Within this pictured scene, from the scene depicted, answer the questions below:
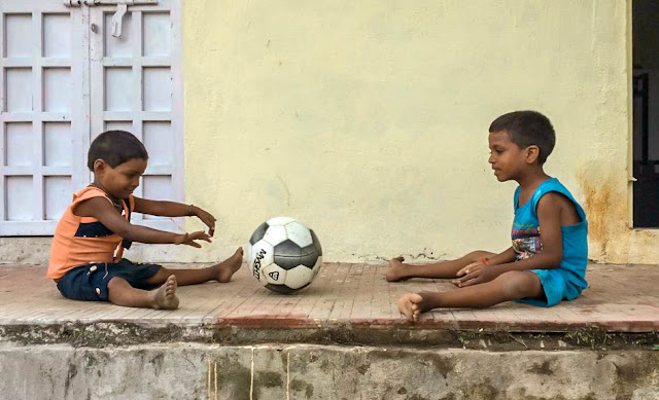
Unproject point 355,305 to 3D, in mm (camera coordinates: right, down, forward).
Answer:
(125, 506, 3250)

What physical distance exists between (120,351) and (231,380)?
1.63 feet

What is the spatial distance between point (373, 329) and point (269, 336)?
45 cm

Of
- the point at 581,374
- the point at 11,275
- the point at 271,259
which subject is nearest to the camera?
the point at 581,374

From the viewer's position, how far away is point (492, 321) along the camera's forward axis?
2861mm

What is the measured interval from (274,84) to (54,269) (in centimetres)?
207

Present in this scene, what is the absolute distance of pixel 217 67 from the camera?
4.91 m

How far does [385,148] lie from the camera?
4859 mm

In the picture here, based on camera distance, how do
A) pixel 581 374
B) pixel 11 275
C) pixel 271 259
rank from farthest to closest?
pixel 11 275
pixel 271 259
pixel 581 374

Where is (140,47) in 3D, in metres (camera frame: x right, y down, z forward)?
(-1.37, -1.11, 4.96)

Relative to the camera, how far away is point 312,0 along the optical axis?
486 centimetres

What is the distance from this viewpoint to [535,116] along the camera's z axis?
3.51 m

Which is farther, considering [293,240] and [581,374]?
[293,240]

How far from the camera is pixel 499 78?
4.80m

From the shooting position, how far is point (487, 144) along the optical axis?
4785mm

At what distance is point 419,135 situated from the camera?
4.84 meters

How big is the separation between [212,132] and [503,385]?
9.50 ft

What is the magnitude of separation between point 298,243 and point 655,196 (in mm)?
5472

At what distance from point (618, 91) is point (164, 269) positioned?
327 cm

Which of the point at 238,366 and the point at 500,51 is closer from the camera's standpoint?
the point at 238,366

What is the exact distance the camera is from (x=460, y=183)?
4828mm

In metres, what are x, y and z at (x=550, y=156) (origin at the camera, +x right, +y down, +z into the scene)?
(1.54, -0.30, 4.75)

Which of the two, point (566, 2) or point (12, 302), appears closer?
point (12, 302)
